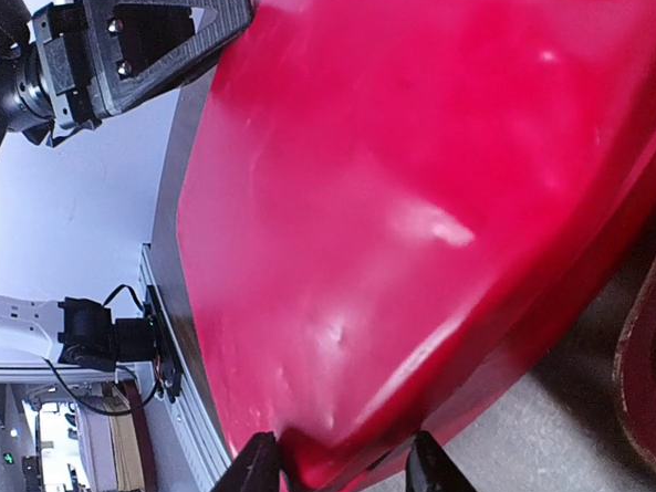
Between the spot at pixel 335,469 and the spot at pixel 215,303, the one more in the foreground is the spot at pixel 335,469.
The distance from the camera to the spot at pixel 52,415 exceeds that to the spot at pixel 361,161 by 273.8 centimeters.
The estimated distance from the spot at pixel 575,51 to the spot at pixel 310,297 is 7.5 centimeters.
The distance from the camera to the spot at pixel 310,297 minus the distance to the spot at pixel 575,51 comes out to 4.5 centimeters.
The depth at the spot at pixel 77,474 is 233.3 centimeters.
